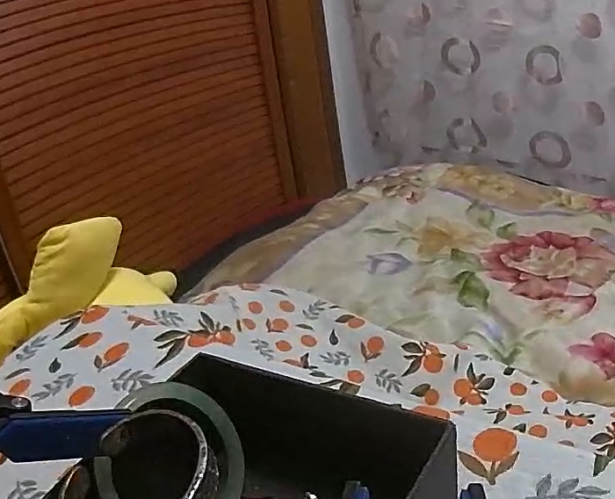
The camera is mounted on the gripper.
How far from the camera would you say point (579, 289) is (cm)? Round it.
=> ~84 cm
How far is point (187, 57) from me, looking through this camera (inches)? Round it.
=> ~42 in
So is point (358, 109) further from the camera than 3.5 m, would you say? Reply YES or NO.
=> NO
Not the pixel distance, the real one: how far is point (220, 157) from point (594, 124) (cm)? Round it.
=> ~131 cm
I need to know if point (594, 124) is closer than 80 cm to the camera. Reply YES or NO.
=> NO
